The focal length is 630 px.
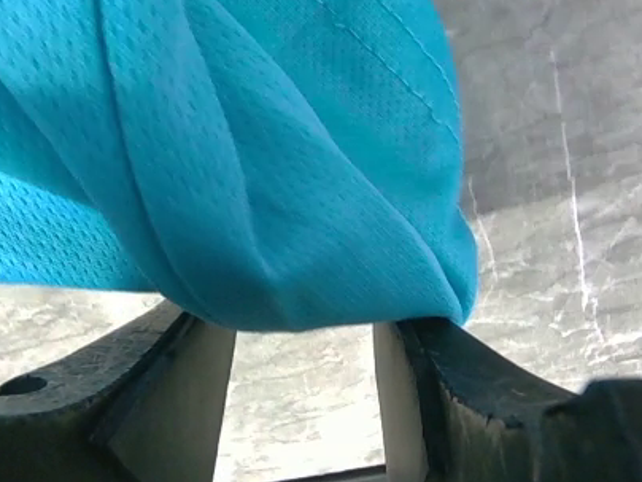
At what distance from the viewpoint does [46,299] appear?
0.173m

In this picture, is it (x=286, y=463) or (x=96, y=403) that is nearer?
(x=96, y=403)

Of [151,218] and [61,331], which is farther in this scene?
[61,331]

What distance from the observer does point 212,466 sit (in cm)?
12.7

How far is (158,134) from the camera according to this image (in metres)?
0.072

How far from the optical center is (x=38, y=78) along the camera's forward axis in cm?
6.6

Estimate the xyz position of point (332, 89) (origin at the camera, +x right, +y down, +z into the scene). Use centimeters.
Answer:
(0.2, -2.7, 11.0)

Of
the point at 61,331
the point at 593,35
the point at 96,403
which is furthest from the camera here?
the point at 61,331

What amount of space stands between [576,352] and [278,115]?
0.150m

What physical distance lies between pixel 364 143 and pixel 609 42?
5.4 cm

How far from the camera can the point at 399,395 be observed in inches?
3.84

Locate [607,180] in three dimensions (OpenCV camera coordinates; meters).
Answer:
(0.068, -0.014, 0.147)

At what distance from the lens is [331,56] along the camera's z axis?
0.356ft

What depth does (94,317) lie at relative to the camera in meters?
0.179

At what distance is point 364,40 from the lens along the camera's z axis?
10.8 centimetres

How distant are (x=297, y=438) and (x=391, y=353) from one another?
13.5 centimetres

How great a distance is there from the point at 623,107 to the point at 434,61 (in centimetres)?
4.9

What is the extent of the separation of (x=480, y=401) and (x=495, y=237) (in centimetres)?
9.4

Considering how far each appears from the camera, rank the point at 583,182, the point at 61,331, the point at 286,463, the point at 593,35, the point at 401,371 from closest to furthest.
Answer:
the point at 401,371
the point at 593,35
the point at 583,182
the point at 61,331
the point at 286,463

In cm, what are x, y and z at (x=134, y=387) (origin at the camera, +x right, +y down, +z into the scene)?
(-2.3, 1.8, 7.9)

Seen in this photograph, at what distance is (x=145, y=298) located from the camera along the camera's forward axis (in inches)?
6.82

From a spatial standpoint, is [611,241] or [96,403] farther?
[611,241]
